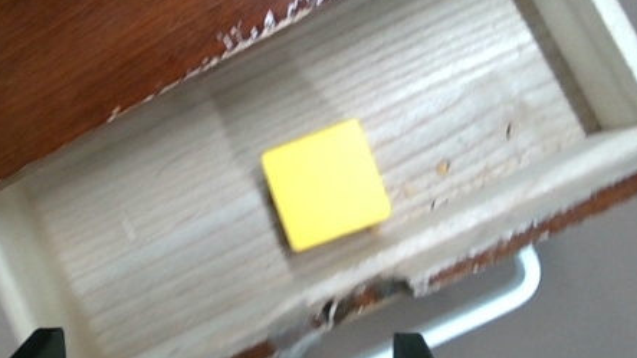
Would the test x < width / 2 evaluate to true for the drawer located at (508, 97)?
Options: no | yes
no
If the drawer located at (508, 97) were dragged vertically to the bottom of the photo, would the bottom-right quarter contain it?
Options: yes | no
yes
